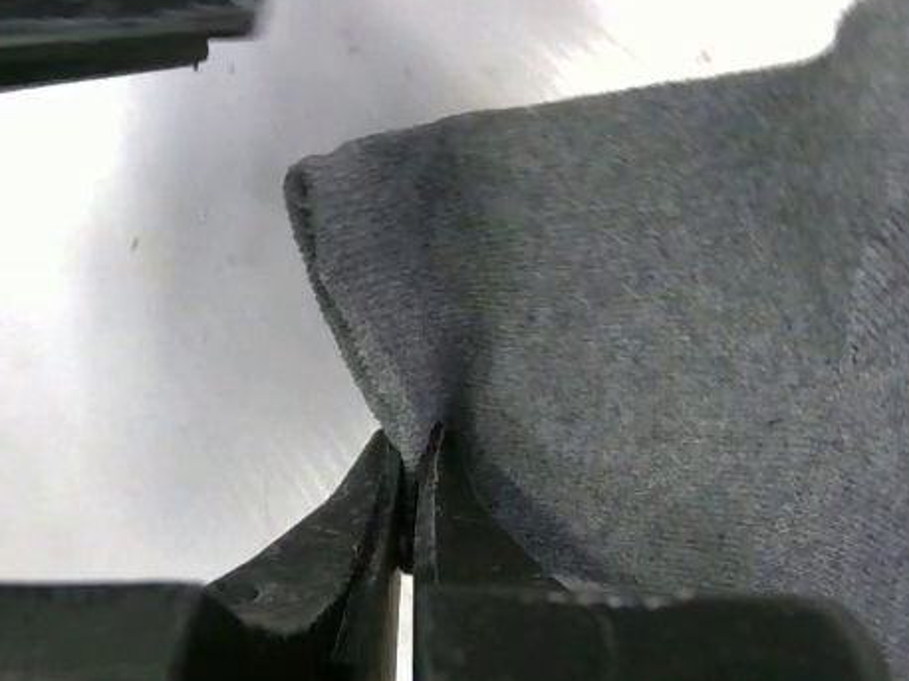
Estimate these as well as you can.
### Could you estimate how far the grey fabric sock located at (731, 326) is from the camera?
126 millimetres

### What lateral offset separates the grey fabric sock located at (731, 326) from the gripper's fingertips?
Right by 52 millimetres

